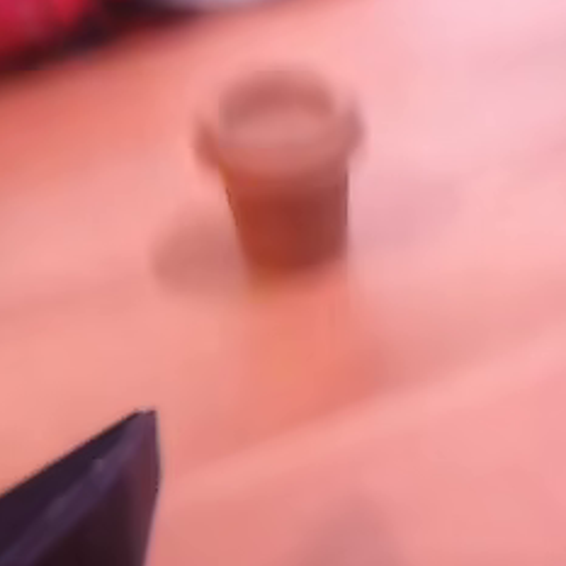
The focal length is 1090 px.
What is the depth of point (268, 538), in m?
0.160
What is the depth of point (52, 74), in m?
0.268
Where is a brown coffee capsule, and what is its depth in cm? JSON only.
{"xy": [280, 132], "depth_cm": 19.0}
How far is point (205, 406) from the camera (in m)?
0.181
